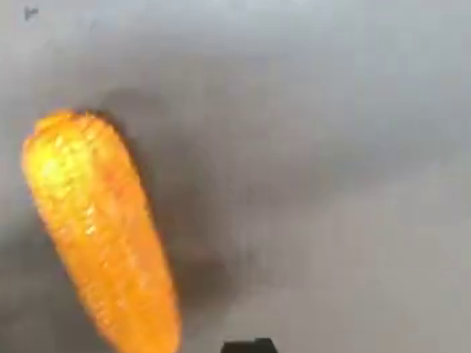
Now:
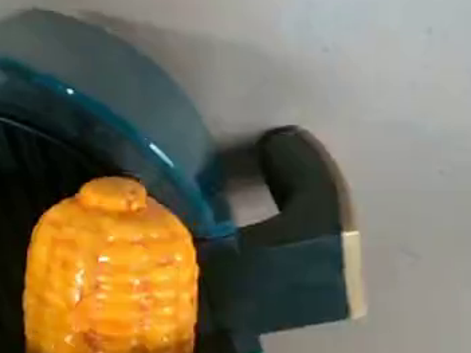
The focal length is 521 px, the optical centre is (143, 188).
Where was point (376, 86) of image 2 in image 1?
out of view
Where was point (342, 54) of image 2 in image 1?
out of view
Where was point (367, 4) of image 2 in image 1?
out of view
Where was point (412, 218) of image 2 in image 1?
out of view
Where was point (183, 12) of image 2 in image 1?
out of view
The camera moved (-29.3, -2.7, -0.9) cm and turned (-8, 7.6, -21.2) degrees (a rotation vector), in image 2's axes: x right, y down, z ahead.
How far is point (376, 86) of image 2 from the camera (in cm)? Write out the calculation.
In image 1: out of view, so can't triangulate
Estimated depth ≈ 26.5 cm
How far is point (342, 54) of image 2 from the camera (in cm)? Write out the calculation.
In image 1: out of view, so can't triangulate
Estimated depth ≈ 26.1 cm
